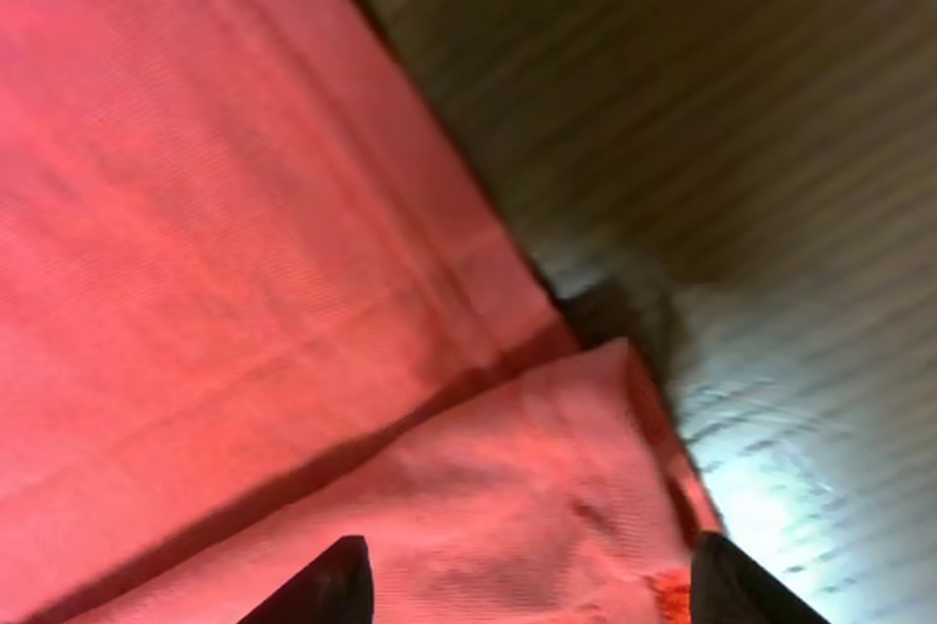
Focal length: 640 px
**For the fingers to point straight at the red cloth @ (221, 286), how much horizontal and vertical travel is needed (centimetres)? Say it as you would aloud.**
left six centimetres, then up three centimetres

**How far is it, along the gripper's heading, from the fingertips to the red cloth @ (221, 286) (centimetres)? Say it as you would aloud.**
four centimetres

